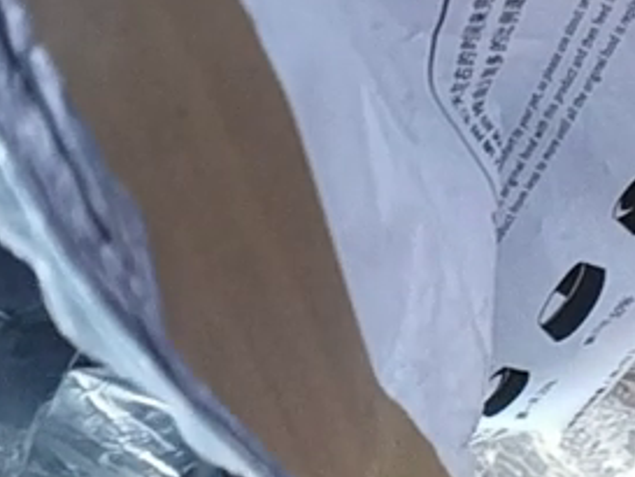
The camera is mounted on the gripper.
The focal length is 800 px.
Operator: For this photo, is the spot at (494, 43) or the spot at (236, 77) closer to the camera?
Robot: That would be the spot at (236, 77).
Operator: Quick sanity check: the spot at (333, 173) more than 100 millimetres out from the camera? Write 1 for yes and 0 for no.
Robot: 0
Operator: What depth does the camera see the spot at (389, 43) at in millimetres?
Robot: I'd estimate 93 millimetres.
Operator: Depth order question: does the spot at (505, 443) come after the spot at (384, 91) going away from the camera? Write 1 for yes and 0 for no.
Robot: 1
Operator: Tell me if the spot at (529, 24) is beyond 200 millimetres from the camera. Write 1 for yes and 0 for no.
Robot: 0
